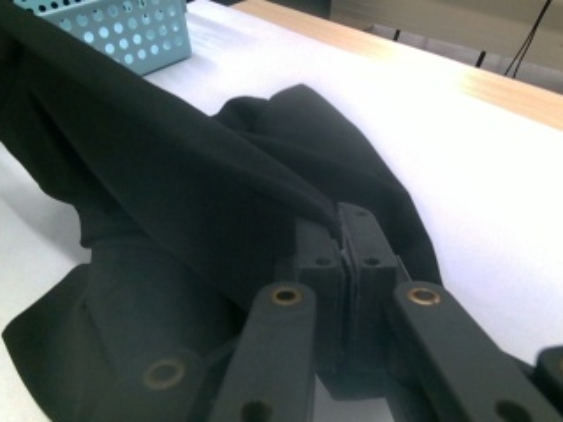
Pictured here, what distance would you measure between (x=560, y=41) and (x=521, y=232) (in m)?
1.27

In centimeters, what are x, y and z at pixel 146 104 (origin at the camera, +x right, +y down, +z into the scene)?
(-5.0, -4.0, 14.3)

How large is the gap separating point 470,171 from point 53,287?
0.29 metres

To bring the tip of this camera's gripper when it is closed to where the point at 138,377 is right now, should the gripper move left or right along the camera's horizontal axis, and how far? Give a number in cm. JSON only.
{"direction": "left", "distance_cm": 3.4}

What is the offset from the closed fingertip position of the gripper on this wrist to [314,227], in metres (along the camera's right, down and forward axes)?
(-0.005, -0.002, -0.009)

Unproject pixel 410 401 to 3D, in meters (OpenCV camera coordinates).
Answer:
(0.022, 0.033, 0.065)

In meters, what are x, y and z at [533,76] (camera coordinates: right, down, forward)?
(0.863, -0.461, 1.263)

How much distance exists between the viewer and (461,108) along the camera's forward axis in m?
0.34

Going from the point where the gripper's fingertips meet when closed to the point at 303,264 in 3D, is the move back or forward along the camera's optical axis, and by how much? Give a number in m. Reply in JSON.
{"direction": "back", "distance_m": 0.032}

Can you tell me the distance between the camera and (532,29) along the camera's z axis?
1.16 metres

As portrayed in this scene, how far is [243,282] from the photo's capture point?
14.7 cm

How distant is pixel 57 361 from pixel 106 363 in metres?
0.03

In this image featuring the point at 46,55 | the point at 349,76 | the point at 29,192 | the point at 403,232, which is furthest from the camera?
the point at 349,76

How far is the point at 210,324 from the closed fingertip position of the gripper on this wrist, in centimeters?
10.1

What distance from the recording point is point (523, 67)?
4.170ft

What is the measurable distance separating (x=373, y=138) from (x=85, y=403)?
26.2 centimetres

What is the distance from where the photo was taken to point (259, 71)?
0.41 m

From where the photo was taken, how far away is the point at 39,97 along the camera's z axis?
0.18 m

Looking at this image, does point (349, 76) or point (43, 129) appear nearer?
point (43, 129)

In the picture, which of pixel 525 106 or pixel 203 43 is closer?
pixel 525 106

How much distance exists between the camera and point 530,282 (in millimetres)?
212

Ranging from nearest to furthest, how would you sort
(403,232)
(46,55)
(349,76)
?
(46,55)
(403,232)
(349,76)

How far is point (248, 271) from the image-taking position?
14.3 centimetres

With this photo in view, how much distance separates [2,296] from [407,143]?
0.978 ft

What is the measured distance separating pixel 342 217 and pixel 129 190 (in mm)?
100

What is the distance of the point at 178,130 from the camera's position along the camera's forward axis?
0.14 meters

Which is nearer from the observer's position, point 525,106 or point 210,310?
point 210,310
